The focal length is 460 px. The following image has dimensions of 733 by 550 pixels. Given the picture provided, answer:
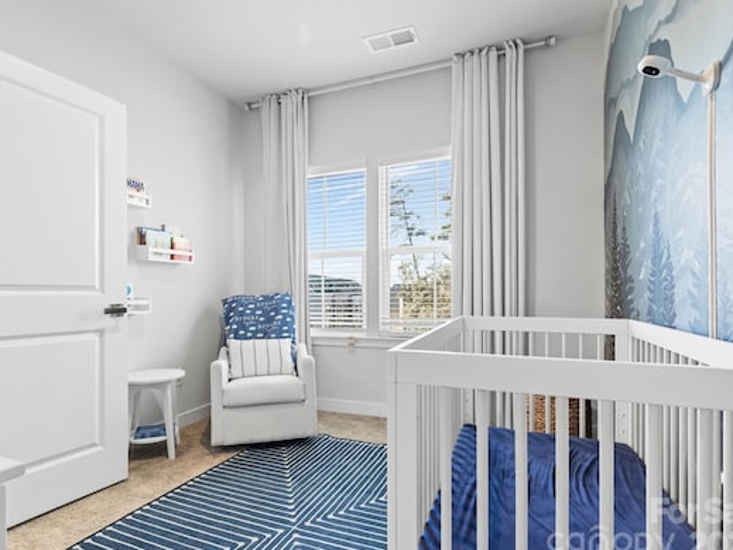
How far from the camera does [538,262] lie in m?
3.03

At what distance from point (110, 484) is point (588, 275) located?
2919 mm

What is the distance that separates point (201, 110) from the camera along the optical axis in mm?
3383

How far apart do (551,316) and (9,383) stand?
2.89m

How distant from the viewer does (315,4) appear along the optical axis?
99.6 inches

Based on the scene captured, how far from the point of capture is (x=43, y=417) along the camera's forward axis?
1903 millimetres

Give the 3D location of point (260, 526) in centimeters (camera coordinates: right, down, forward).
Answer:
(-43, 102, 183)

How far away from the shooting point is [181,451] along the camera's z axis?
105 inches

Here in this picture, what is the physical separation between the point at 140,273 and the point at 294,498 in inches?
65.2

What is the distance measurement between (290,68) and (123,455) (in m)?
2.66

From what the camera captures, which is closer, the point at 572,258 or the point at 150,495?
the point at 150,495

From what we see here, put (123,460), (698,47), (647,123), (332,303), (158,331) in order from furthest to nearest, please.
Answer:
(332,303) > (158,331) > (123,460) > (647,123) > (698,47)

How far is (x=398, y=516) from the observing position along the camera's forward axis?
3.17 ft

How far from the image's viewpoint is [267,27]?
2.73 m

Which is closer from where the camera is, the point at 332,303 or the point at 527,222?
the point at 527,222

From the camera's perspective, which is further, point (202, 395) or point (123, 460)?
point (202, 395)

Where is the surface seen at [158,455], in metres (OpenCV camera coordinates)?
(-1.20, 1.04, 2.59)

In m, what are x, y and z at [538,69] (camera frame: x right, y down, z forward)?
(1.11, -1.32, 3.05)

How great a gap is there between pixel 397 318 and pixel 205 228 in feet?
5.22

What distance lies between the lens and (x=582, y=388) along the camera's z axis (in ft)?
2.76

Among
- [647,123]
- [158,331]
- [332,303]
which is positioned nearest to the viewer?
[647,123]

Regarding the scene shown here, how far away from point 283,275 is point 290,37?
166 cm

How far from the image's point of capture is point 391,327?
11.3ft
